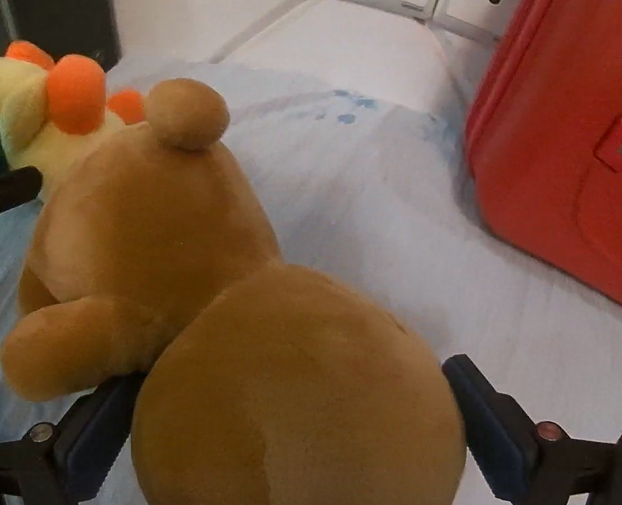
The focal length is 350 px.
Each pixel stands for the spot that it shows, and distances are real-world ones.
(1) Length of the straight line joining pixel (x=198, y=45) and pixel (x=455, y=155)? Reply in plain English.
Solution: The distance separating pixel (x=198, y=45) and pixel (x=455, y=155) is roughly 10.5 inches.
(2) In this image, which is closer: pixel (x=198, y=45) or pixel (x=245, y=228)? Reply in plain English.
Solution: In this photo, of pixel (x=198, y=45) and pixel (x=245, y=228), the one closer to the camera is pixel (x=245, y=228).
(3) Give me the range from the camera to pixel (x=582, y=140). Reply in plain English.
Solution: The estimated depth of pixel (x=582, y=140) from the camera is 5.3 inches.
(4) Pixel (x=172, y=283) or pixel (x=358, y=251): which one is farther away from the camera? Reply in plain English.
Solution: Comparing pixel (x=172, y=283) with pixel (x=358, y=251), the object at greater depth is pixel (x=358, y=251).
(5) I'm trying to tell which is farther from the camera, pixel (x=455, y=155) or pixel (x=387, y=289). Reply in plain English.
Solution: Ranking pixel (x=455, y=155) and pixel (x=387, y=289) by depth, the farther comes out as pixel (x=455, y=155).
